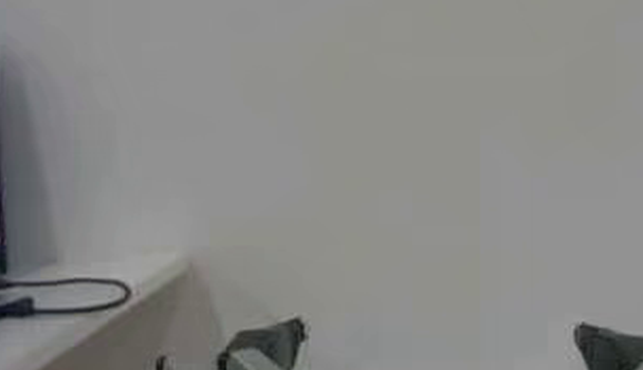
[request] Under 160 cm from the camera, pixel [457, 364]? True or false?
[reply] true
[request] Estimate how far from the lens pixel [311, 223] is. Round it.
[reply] about 73 cm
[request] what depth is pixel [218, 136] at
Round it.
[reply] about 75 cm
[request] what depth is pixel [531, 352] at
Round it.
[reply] about 69 cm
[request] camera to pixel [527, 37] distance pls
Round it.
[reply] about 65 cm
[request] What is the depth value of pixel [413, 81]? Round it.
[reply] about 68 cm
